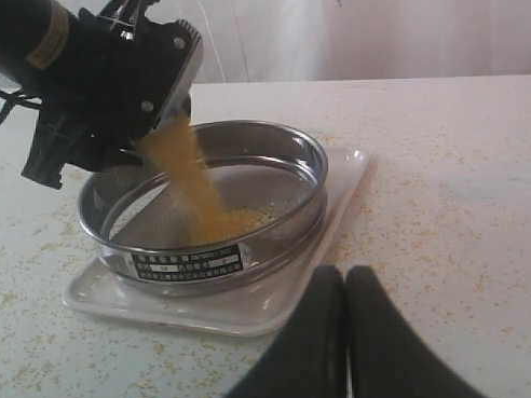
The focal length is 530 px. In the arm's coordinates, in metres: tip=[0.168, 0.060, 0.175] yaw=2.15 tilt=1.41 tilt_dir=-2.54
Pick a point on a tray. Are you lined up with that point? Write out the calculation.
Tray: at (259, 307)
Going straight down, the gripper lands: below the image
Error right in the image ~ -0.072 m
Error up in the image ~ 0.190 m
Image right, in the arm's axes = (cos(yaw), sin(yaw)) = (cos(2.15), sin(2.15)) = (-0.547, 0.837)
Image up, in the arm's axes = (-sin(yaw), cos(yaw)) = (-0.837, -0.547)
Move = error right * image right + error up * image up = -0.072 * (-0.547, 0.837) + 0.190 * (-0.837, -0.547) = (-0.120, -0.164) m
New position = tip + move = (0.168, 0.060) + (-0.120, -0.164) = (0.048, -0.104) m
Distance to move = sqrt((-0.120)**2 + (-0.164)**2) = 0.203 m
Lined up (within 0.02 m)? 0.203 >= 0.02, so no
